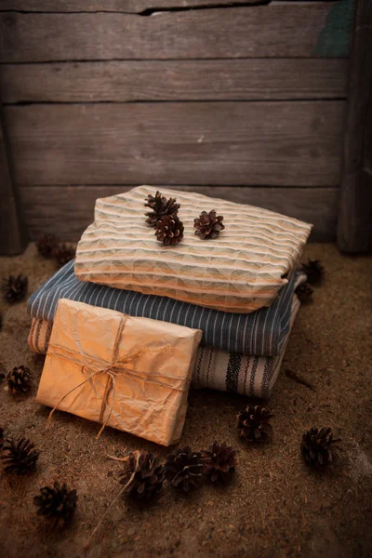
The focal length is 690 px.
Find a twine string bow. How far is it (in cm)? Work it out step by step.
Location: (112, 374)
Opposite edges: (48, 421), (166, 344)
Size in the image = √((166 - 48)² + (421 - 344)²) = 141 px
True size ≈ 15.6 cm
Depth = focal length × true size / size in the image = 690 × 15.6 / 141 = 76.3 cm
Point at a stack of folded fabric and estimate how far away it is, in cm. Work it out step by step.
Location: (190, 284)
Opposite edges: (67, 264), (298, 306)
Size in the image = √((298 - 67)² + (306 - 264)²) = 235 px
True size ≈ 27.6 cm
Depth = focal length × true size / size in the image = 690 × 27.6 / 235 = 81.0 cm
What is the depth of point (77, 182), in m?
1.113
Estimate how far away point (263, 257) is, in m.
0.788
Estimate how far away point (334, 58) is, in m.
0.978
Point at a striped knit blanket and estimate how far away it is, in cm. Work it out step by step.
Location: (171, 311)
Opposite edges: (35, 292), (288, 329)
Size in the image = √((288 - 35)² + (329 - 292)²) = 256 px
True size ≈ 30.0 cm
Depth = focal length × true size / size in the image = 690 × 30.0 / 256 = 80.9 cm
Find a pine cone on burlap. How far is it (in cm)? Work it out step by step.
Location: (142, 475)
Opposite edges: (141, 499), (142, 451)
Size in the image = √((142 - 141)² + (499 - 451)²) = 48 px
True size ≈ 5.0 cm
Depth = focal length × true size / size in the image = 690 × 5.0 / 48 = 71.9 cm
